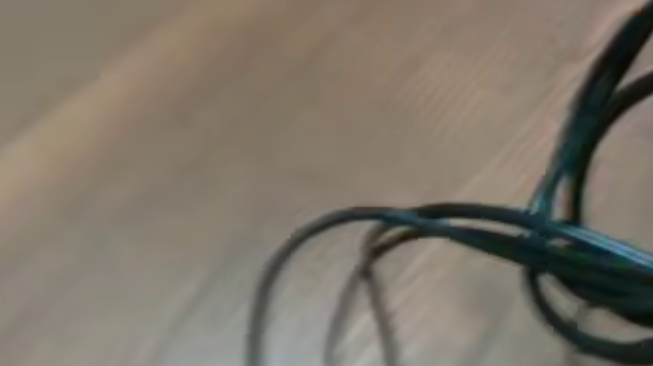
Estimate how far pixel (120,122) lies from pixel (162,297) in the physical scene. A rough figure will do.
About 197 millimetres.
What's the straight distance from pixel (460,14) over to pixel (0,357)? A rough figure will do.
About 509 millimetres.
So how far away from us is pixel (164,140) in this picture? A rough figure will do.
About 577 millimetres.
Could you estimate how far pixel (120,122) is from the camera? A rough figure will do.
About 596 millimetres.
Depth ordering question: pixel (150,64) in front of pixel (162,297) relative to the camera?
No.
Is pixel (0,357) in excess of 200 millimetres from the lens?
Yes.
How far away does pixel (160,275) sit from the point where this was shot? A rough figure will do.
About 487 millimetres.
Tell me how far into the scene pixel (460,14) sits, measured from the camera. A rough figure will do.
About 652 millimetres.
